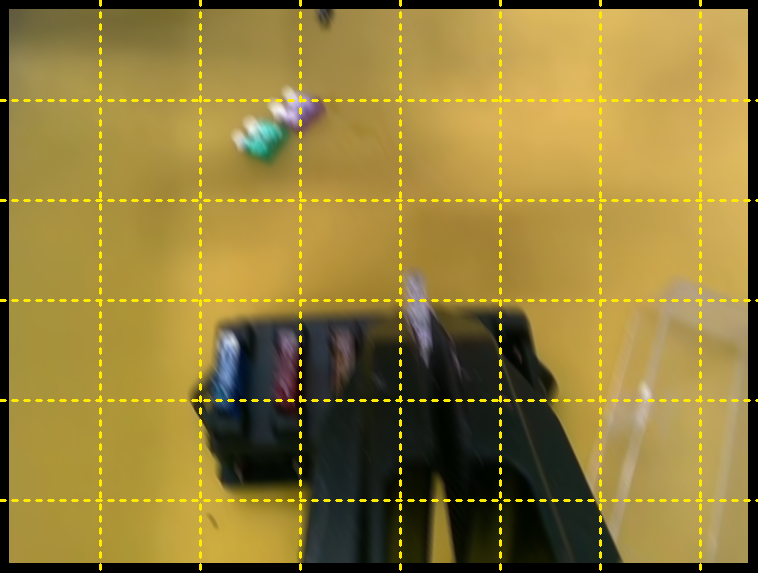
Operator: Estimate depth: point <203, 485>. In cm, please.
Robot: 12.5 cm
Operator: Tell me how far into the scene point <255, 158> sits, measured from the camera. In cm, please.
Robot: 17.7 cm
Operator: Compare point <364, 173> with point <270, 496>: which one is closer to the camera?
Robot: point <270, 496>
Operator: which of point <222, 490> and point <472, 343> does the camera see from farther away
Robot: point <222, 490>
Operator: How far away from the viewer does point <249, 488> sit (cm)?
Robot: 12.6 cm
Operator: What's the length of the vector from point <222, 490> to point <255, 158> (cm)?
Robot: 11.9 cm
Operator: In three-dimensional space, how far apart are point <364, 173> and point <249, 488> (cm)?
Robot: 11.6 cm
